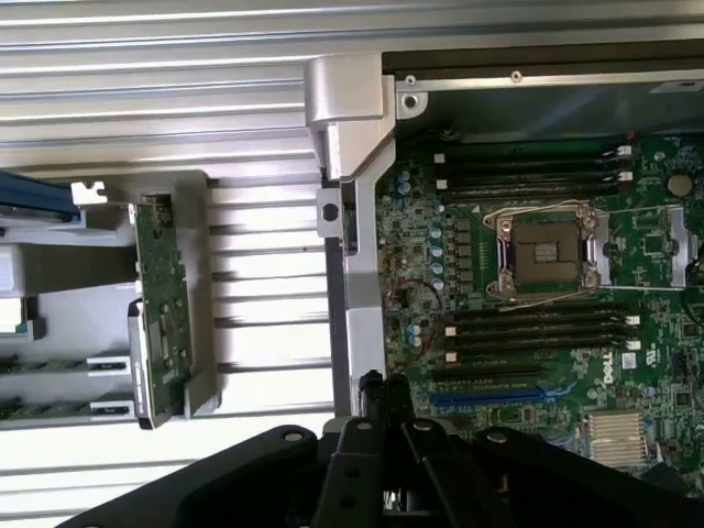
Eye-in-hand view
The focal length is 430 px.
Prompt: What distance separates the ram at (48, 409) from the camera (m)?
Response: 0.361 metres.

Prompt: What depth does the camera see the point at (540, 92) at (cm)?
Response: 22.0 centimetres.

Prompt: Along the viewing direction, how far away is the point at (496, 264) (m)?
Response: 0.352 metres.

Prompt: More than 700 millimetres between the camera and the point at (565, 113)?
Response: Nope.

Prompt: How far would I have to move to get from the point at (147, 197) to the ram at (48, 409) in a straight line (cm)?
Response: 20.7 centimetres.

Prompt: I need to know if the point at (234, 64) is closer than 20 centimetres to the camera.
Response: Nope.

